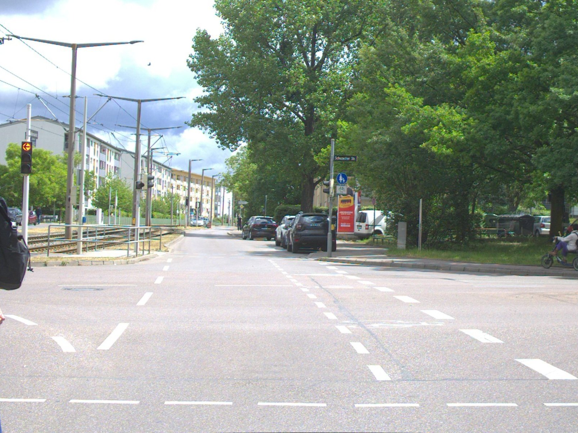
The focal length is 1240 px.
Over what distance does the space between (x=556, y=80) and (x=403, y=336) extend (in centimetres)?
2680

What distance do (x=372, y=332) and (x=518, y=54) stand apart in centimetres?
2938

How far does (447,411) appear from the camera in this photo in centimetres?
905

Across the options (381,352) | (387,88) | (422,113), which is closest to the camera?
(381,352)

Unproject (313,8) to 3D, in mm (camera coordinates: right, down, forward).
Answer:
(1570, -13287, 79612)

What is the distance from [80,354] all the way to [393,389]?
3514mm

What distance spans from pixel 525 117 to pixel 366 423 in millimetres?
32922

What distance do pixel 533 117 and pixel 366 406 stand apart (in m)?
31.3

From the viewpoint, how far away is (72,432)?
8.11 metres

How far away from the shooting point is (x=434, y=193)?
47.5m

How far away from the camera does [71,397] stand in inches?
371

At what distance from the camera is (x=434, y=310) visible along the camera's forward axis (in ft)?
59.2

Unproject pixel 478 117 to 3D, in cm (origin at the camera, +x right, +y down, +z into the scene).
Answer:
(646, -335, 4215)

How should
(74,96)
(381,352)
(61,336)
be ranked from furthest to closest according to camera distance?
(74,96) → (61,336) → (381,352)

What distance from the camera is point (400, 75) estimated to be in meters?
51.1

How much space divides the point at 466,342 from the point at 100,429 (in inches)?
251

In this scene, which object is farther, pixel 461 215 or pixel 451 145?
pixel 461 215

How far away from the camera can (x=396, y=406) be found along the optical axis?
931 cm

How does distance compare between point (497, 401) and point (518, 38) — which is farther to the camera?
point (518, 38)

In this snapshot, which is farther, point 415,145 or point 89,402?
point 415,145

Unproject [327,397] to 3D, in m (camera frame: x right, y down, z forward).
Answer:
(0.30, 1.41, 9.72)

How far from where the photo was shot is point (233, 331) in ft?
48.0

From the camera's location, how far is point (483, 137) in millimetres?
41383
